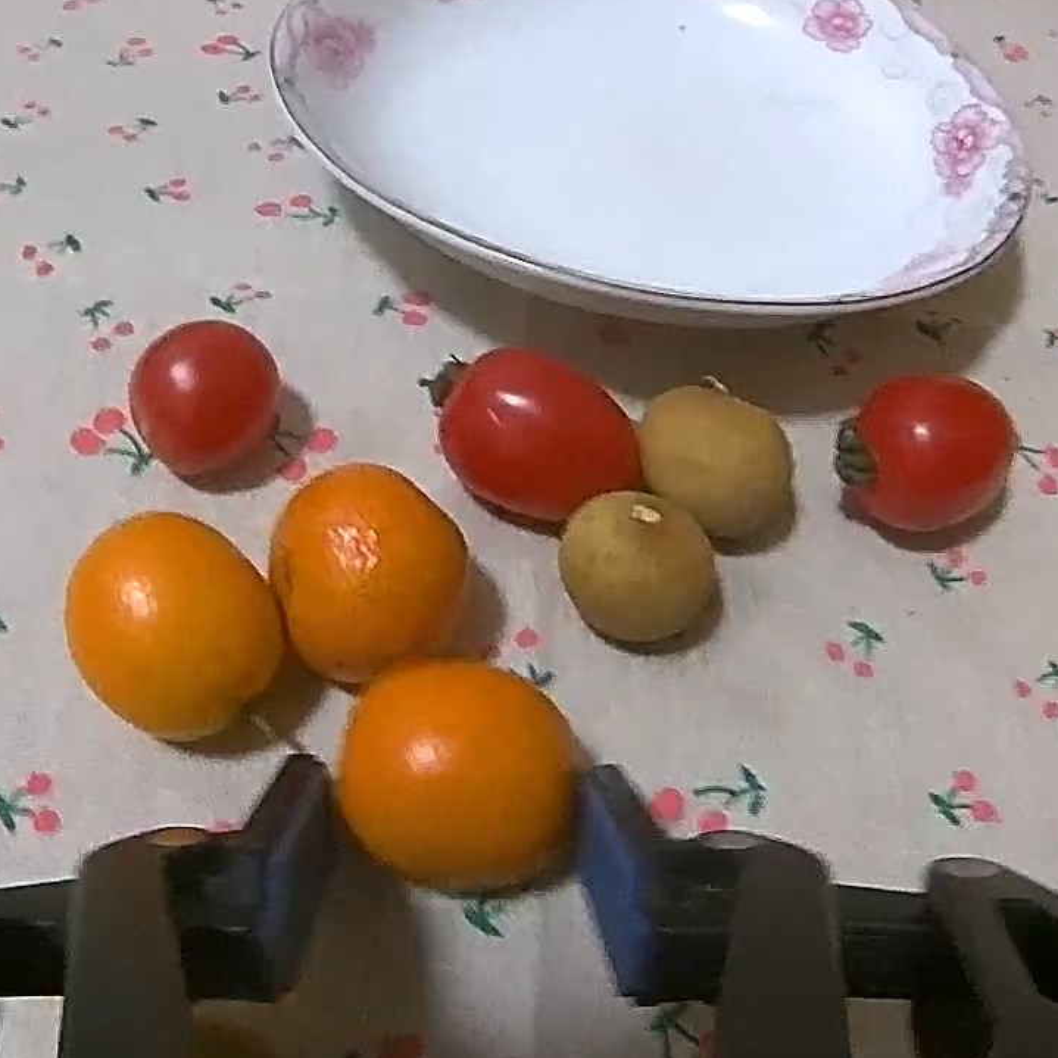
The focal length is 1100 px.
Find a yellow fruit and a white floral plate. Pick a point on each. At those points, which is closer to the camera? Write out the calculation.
Yellow fruit: pixel (172, 626), depth ~ 16.1 cm
White floral plate: pixel (623, 108), depth ~ 28.1 cm
Compare the depths: 16.1 < 28.1
Answer: yellow fruit
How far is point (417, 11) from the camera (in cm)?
28.5
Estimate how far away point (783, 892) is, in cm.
9.5
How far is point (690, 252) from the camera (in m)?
0.247
